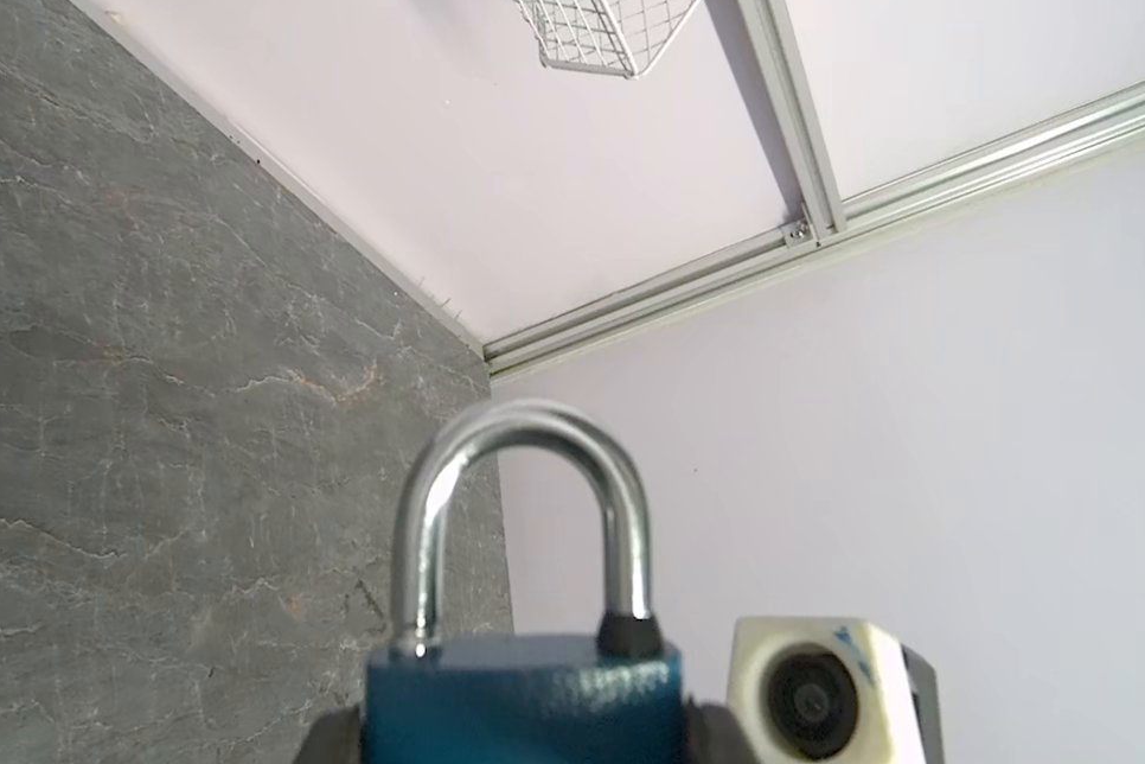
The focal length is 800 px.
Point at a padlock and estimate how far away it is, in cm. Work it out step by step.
Position in the image: (518, 730)
Opposite edges: (364, 713), (683, 710)
Size in the image = √((683 − 364)² + (713 − 710)²) = 319 px
True size ≈ 3.5 cm
Distance = focal length × true size / size in the image = 800 × 3.5 / 319 = 8.8 cm
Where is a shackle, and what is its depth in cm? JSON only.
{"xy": [486, 428], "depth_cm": 9.6}
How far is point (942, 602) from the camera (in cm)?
66.0
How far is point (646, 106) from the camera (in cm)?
68.1
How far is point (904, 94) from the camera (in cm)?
68.5
